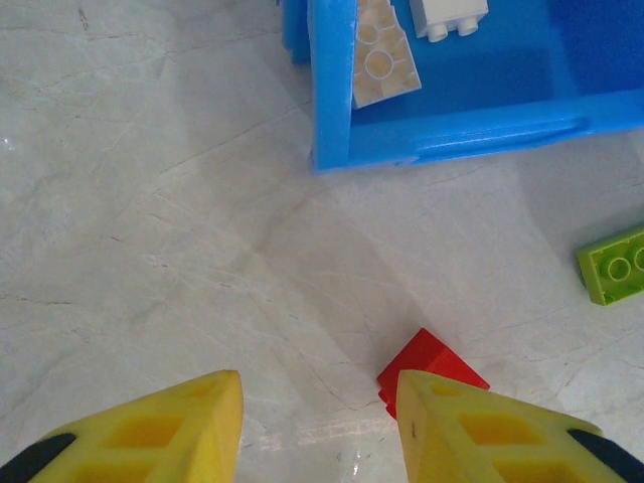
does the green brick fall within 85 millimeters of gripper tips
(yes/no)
no
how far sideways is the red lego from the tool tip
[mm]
54 millimeters right
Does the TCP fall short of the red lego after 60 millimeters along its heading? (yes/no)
yes
